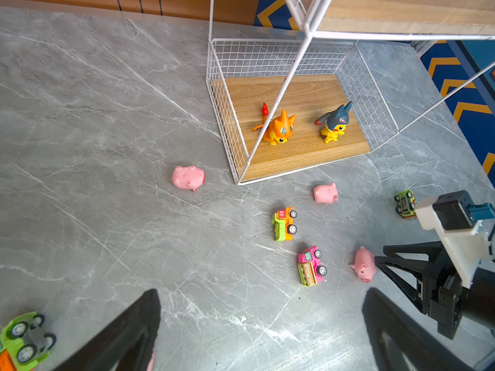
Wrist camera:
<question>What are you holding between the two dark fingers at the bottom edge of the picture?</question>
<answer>You aren't holding anything; your fingers are open.</answer>
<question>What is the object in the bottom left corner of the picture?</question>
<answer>A green and orange toy vehicle</answer>
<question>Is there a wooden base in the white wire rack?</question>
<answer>Yes, the white wire rack has a wooden base.</answer>
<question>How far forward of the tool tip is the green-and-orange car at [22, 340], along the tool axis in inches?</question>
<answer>2.1</answer>
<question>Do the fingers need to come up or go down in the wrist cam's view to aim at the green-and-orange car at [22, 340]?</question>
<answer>down</answer>
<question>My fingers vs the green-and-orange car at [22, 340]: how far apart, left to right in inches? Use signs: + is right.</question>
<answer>-8.8</answer>
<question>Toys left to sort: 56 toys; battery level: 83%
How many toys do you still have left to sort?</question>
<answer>56 toys</answer>
